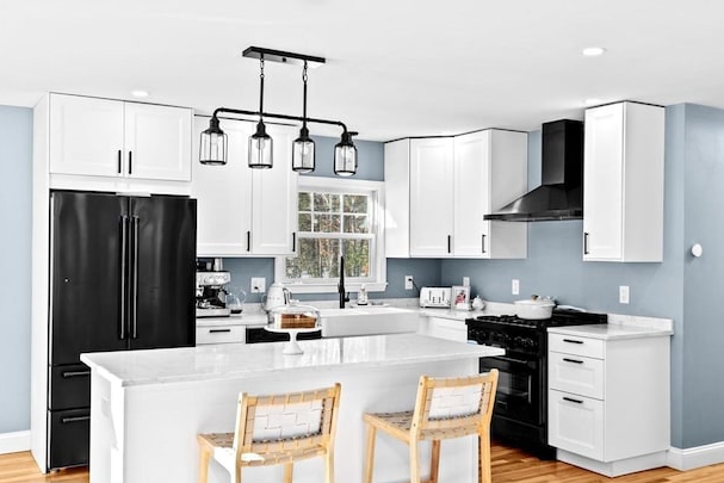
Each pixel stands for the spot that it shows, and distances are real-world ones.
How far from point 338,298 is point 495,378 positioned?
3138mm

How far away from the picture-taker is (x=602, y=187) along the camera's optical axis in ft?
15.9

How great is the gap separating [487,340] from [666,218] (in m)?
1.53

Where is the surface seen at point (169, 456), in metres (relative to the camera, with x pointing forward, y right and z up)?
(3.03, -0.82, -0.91)

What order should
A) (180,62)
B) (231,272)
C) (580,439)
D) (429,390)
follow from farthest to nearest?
(231,272), (580,439), (180,62), (429,390)

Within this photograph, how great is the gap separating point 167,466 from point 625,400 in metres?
3.00

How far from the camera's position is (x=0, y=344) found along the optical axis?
4.94 metres

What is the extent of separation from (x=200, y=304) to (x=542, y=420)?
2.58 m

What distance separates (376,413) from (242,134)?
2.65 metres

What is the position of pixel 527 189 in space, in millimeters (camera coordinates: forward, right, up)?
(5969, 1381, 437)

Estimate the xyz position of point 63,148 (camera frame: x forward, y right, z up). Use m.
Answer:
(4.56, -1.90, 0.59)

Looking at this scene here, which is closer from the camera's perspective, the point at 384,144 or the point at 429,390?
the point at 429,390

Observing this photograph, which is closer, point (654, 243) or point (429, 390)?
point (429, 390)

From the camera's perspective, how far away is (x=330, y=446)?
297 cm

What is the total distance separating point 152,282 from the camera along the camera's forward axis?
4.72m

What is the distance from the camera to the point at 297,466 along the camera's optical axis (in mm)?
3331

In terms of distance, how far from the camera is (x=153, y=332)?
4.72m

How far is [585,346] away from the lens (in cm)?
468

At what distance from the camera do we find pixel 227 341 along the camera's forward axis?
510cm

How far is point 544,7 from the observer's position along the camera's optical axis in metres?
2.92

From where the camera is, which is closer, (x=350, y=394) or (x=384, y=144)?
(x=350, y=394)

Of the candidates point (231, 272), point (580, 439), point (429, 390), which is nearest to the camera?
point (429, 390)

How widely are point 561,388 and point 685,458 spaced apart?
919 millimetres
